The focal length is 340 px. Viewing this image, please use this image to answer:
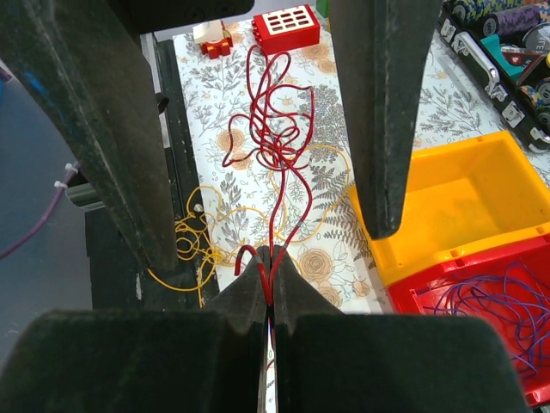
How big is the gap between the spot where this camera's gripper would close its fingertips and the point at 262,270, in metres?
0.038

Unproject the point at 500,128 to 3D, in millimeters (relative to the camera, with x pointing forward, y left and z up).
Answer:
(465, -314, 113)

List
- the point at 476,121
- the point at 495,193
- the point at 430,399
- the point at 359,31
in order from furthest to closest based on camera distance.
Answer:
the point at 476,121 > the point at 495,193 > the point at 359,31 > the point at 430,399

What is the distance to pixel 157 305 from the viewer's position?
383 millimetres

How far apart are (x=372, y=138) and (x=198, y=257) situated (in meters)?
0.359

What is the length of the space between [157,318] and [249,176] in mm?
421

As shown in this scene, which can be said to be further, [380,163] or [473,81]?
[473,81]

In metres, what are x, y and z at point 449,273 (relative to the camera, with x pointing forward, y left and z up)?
(0.305, -0.159, -0.057)

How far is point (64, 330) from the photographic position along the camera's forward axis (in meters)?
0.033

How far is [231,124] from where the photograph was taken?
49.3cm

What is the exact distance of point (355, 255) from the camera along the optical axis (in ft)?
1.295

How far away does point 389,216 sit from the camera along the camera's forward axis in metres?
0.080

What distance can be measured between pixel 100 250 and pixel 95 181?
0.391m

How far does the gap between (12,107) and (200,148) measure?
0.326 m

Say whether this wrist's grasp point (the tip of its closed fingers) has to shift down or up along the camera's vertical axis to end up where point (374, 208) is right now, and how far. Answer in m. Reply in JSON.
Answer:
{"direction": "up", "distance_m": 0.020}

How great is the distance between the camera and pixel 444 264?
1.005 ft

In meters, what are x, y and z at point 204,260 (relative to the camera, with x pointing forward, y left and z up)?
(0.398, 0.083, -0.059)

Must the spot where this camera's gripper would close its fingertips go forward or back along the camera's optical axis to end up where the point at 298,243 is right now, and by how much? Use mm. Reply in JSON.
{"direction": "forward", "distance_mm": 256}

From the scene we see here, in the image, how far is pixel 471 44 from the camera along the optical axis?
459 mm

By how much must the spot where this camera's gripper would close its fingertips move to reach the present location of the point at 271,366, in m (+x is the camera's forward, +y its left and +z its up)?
(-0.052, 0.000, -0.026)

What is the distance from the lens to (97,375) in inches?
1.21

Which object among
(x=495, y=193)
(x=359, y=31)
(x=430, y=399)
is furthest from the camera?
(x=495, y=193)

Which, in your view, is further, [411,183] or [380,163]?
[411,183]

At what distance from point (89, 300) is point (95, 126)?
1.275ft

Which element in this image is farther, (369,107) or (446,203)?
(446,203)

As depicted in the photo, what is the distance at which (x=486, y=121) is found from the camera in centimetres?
47.1

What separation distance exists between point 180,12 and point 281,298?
0.304 feet
